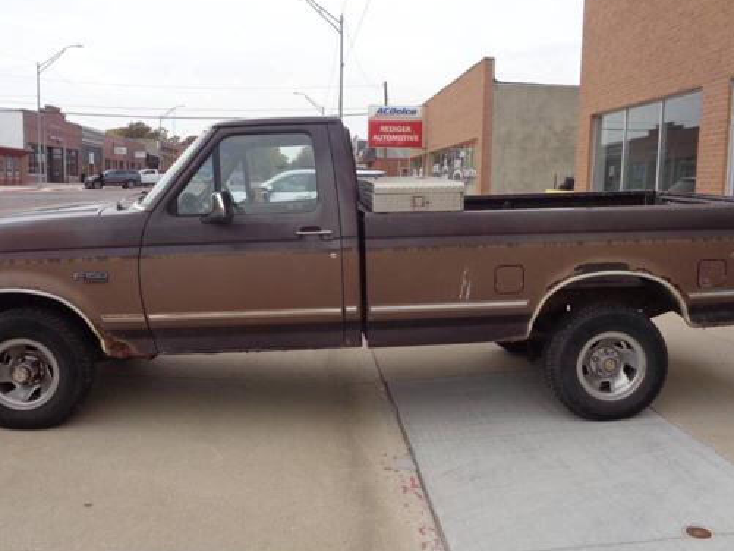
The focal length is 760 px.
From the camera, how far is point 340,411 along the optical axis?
5.39m

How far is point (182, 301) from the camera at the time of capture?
15.5 ft

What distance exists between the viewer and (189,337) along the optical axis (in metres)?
4.84

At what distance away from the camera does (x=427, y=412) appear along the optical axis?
5.30m

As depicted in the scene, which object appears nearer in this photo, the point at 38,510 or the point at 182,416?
the point at 38,510

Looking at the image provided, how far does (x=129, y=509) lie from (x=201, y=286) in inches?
56.6

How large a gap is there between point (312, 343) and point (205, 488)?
1.21 meters

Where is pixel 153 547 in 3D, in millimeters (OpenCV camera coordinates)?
(-978, 1242, 3471)

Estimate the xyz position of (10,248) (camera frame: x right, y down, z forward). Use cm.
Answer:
(-221, -17, 464)

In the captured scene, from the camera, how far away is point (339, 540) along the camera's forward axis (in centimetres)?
359

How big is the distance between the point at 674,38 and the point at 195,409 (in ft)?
30.7

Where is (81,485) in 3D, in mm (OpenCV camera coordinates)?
(-1548, 1139, 4093)

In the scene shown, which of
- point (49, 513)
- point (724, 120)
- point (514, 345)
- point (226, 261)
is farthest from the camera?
point (724, 120)

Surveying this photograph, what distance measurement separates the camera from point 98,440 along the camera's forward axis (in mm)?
4747

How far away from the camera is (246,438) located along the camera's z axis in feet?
15.8

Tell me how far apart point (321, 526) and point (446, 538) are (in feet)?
1.97

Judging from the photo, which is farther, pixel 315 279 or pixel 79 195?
pixel 79 195

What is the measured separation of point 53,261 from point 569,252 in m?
3.22

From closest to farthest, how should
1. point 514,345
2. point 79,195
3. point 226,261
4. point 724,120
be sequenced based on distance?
point 226,261 → point 514,345 → point 724,120 → point 79,195

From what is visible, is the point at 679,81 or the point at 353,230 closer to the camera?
the point at 353,230

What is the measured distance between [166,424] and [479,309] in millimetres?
2211

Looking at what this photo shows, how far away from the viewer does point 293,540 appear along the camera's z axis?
11.7 feet

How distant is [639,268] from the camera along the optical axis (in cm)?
490
